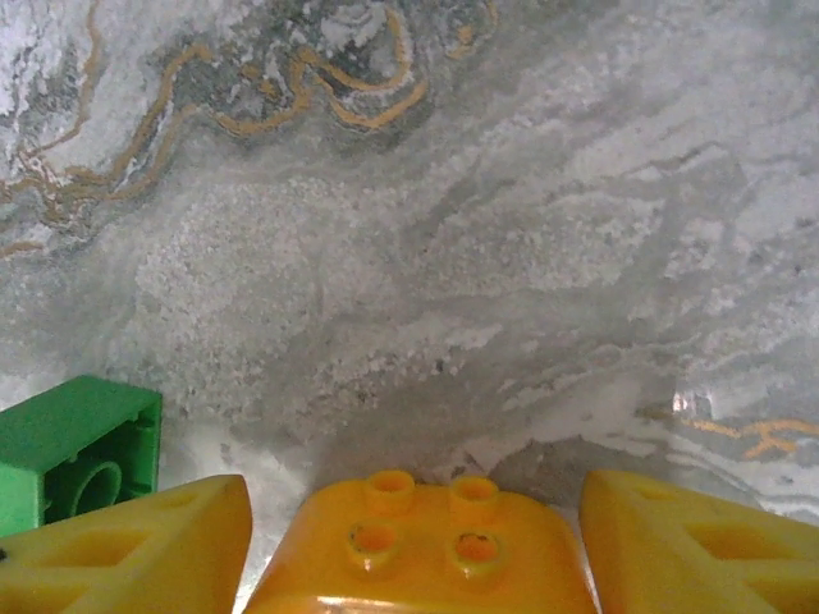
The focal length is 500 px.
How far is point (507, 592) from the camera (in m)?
0.07
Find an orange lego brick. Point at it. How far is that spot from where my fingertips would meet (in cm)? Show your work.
Where the fingertips would meet: pixel (416, 496), depth ≈ 9.3 cm
Orange lego brick: pixel (385, 543), depth ≈ 8.2 cm
Ahead = object depth − fingertip depth = 8.2 − 9.3 = -1.1 cm
Right of the fingertips ≈ -0.5 cm
Down from the fingertips ≈ 0.3 cm
Total distance = √(ahead² + right² + down²) = √((-1.1)² + (-0.5)² + 0.3²) = 1.2 cm
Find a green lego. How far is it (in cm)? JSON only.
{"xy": [81, 441], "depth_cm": 8.5}
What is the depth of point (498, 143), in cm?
8.7
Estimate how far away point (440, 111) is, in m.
0.09
